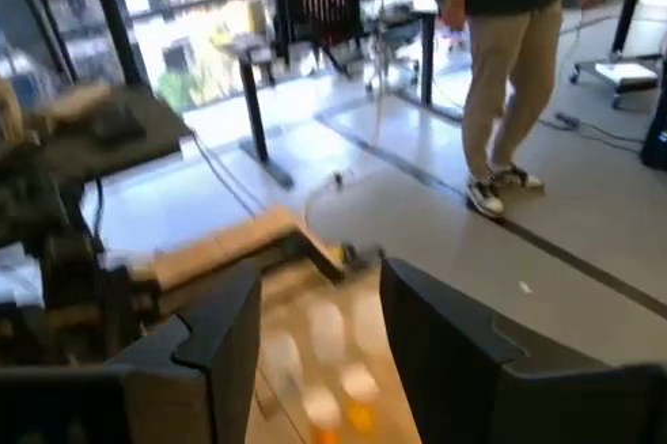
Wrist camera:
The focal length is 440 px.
[INFO] remaining stroke from fingertips to the white cap @ (321, 403): 0.174 m
[INFO] EE-frame vertical error the white cap @ (321, 403): down 0.220 m
